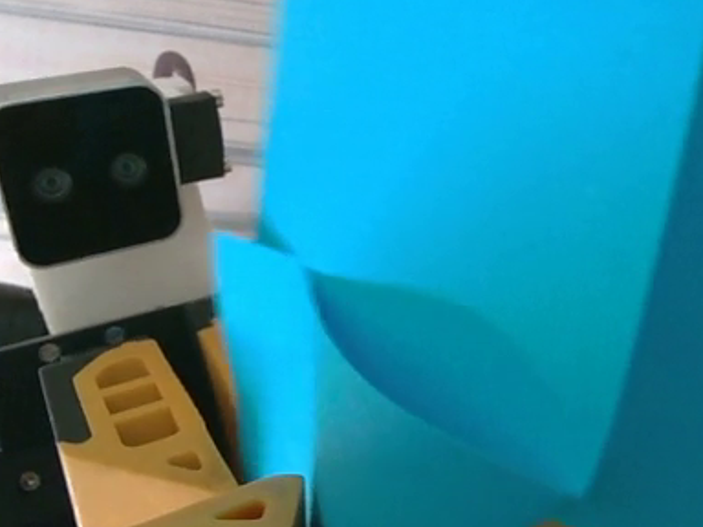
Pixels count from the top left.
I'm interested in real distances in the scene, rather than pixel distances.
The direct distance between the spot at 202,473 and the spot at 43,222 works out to 8.4 centimetres.
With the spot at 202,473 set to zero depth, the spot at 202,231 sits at 6.9 centimetres.
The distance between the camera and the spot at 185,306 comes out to 18.7 centimetres.
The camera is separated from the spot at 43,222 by 17.4 centimetres.
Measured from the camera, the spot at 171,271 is 19.4 centimetres away.
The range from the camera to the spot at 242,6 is 64.3 centimetres.
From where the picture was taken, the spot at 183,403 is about 14.4 centimetres away.
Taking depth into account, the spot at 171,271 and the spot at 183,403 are 5.8 centimetres apart.
